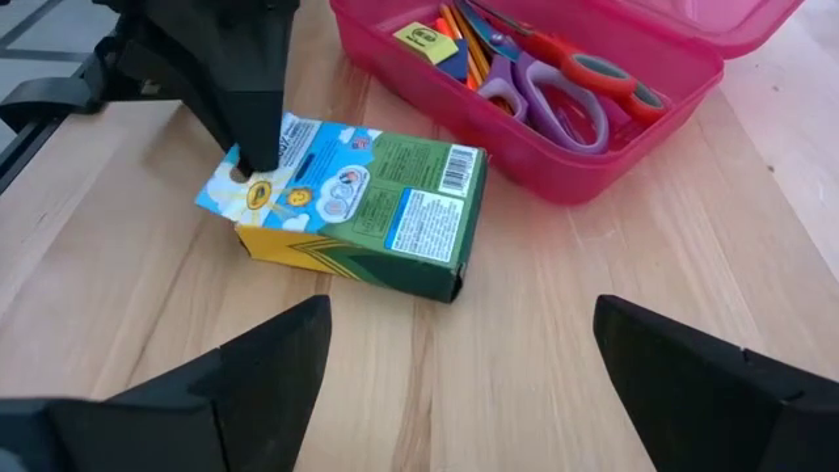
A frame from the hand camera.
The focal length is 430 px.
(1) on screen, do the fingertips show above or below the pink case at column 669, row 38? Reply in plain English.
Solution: In the shot, the fingertips are below the pink case at column 669, row 38.
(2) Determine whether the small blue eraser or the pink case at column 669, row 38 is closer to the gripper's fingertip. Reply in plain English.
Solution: Pretty sure it's the small blue eraser.
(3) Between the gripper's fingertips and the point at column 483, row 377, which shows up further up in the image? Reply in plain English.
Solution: In the image, the gripper's fingertips appear further up.
